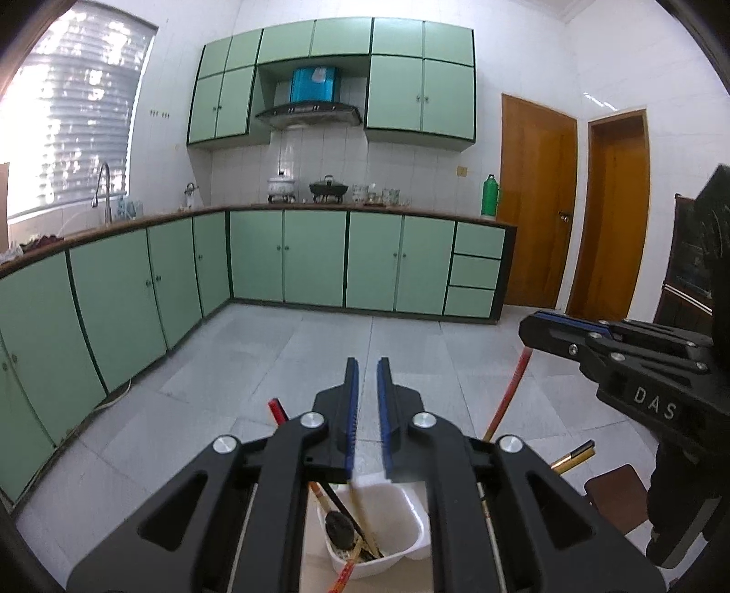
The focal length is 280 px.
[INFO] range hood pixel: (308, 114)
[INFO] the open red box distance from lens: not found
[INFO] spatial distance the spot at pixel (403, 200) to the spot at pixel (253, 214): 1.22 m
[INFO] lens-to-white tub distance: 0.17 m
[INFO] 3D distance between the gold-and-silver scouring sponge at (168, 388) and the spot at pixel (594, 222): gold-and-silver scouring sponge not found
